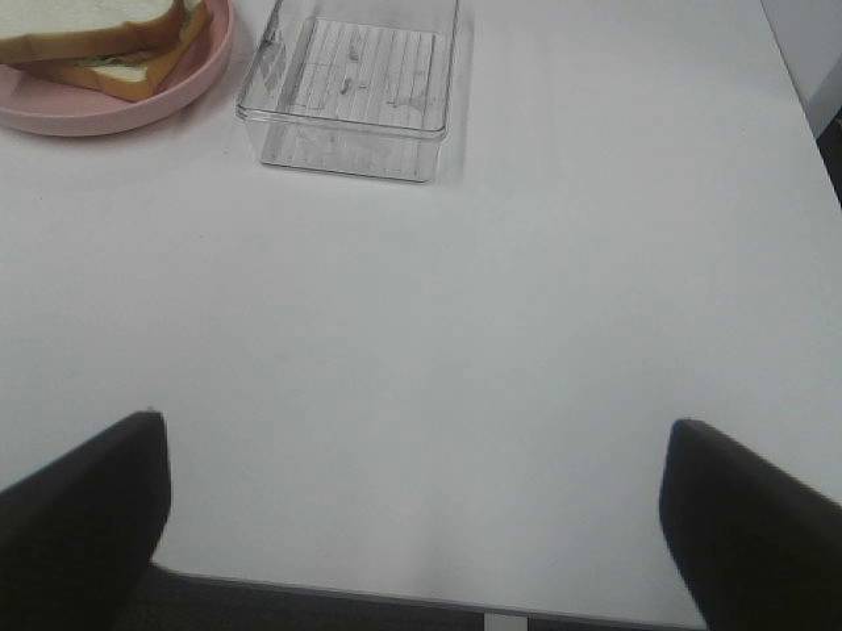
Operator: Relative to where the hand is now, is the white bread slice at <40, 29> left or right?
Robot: left
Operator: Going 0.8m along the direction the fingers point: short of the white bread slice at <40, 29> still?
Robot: No
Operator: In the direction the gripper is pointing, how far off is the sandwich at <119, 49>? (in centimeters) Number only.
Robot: 37.7
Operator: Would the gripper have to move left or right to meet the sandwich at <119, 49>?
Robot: left
